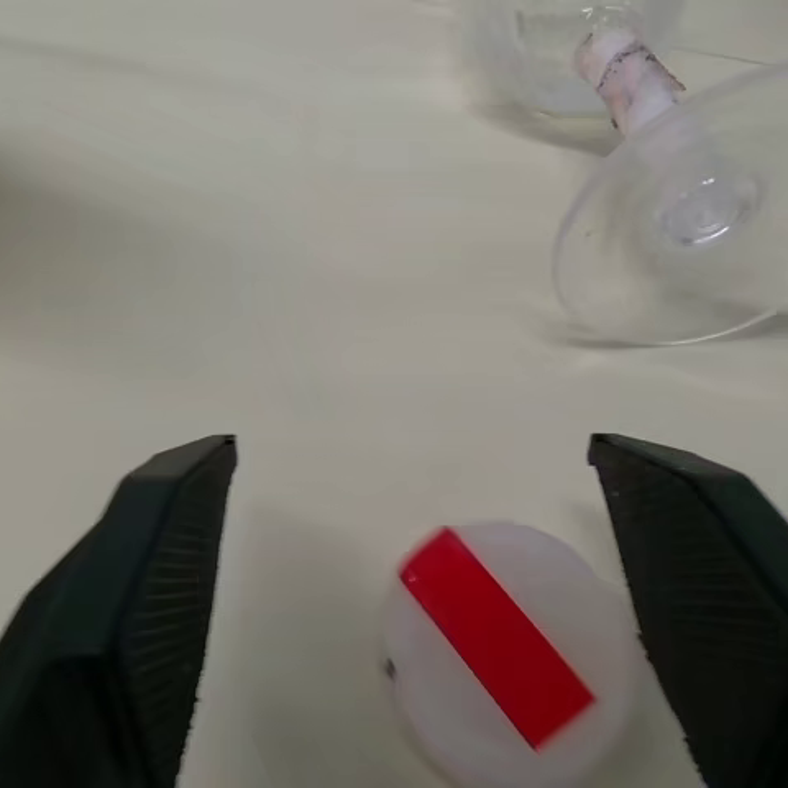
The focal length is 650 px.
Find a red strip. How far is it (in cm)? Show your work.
Location: (511, 657)
Edges: (464, 660), (522, 612)
Apparent span = sqrt((522 - 464)^2 + (660 - 612)^2) = 75 px
Actual span ≈ 1.2 cm
Distance = focal length * actual span / apparent span = 650 * 1.2 / 75 = 10.4 cm
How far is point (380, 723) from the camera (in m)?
0.102
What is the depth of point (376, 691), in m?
0.105
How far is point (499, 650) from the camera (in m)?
0.104
